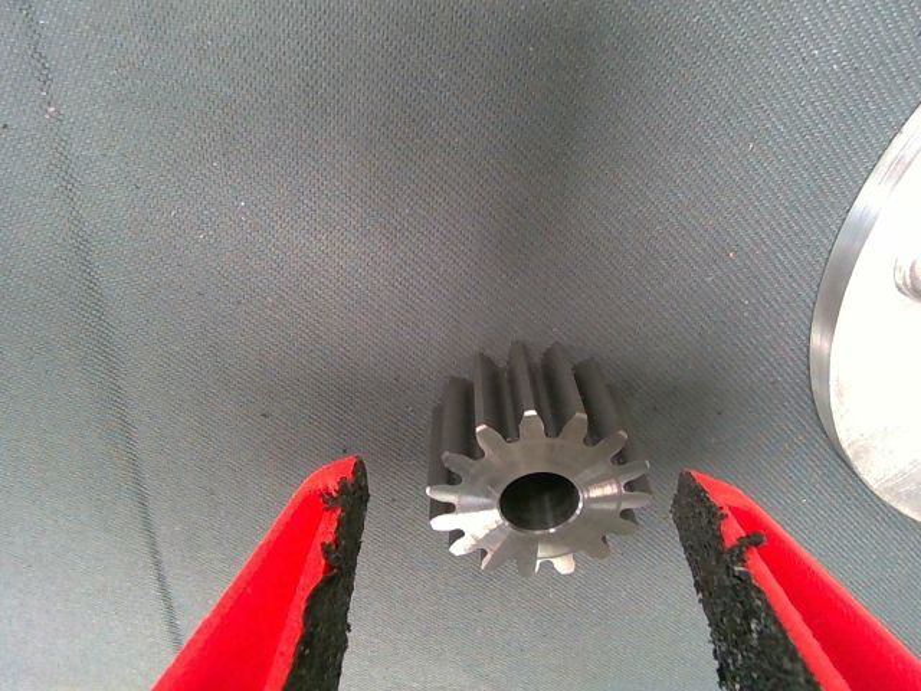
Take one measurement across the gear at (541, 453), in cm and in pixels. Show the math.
Actual size ≈ 4.6 cm
Edge pixels: (529, 575), (552, 346)
Apparent size = sqrt((552 - 529)^2 + (575 - 346)^2) = 230 px
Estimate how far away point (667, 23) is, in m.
0.088
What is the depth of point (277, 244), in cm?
10.4
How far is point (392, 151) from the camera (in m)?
0.096
